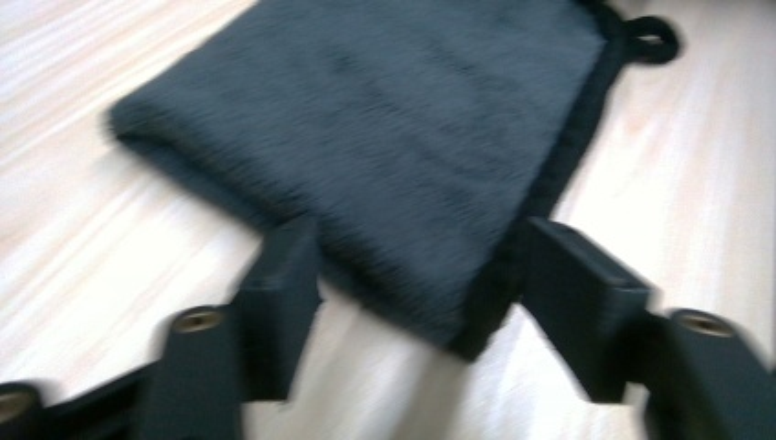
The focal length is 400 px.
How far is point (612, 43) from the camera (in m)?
0.20
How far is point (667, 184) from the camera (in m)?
0.17
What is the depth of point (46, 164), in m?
0.14
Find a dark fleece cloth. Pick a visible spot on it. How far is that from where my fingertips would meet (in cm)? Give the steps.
Where the fingertips would meet: pixel (424, 242), depth ~ 11.2 cm
Dark fleece cloth: pixel (366, 114), depth ~ 15.8 cm
Forward = object depth - fingertip depth = 15.8 - 11.2 = 4.6 cm
Right of the fingertips ~ -1.8 cm
Down from the fingertips ~ -4.8 cm
Distance = sqrt(forward**2 + right**2 + down**2) = sqrt(4.6**2 + (-1.8)**2 + (-4.8)**2) = 6.9 cm
